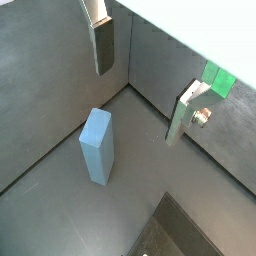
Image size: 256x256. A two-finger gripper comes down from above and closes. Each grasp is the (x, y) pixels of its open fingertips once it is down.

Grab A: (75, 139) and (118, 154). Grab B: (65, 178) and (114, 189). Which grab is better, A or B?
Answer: A

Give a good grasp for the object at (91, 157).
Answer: [[73, 151], [122, 137]]

